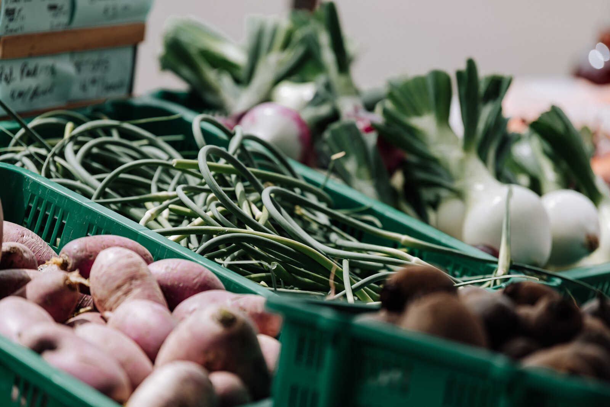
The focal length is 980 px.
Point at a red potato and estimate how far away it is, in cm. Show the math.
Position in the image: (219, 347)
Opposite edges: (175, 327), (268, 370)
Size in pixels = sqrt((268 - 175)^2 + (370 - 327)^2) = 102 px
True size: about 7.0 cm
Distance = focal length * true size / size in pixels = 980 * 7.0 / 102 = 67.3 cm
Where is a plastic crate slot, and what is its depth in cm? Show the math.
Position in the image: (309, 351)
Opposite edges: (307, 332), (309, 369)
Size in pixels = sqrt((309 - 307)^2 + (369 - 332)^2) = 37 px
True size: about 2.4 cm
Distance = focal length * true size / size in pixels = 980 * 2.4 / 37 = 63.6 cm
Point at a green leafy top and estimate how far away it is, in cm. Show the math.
Position in the image: (569, 149)
Opposite edges: (545, 113), (599, 202)
Size in pixels = sqrt((599 - 545)^2 + (202 - 113)^2) = 104 px
True size: about 13.3 cm
Distance = focal length * true size / size in pixels = 980 * 13.3 / 104 = 125.3 cm
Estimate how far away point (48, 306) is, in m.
0.732
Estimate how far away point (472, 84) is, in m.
1.234
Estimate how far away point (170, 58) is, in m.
1.451
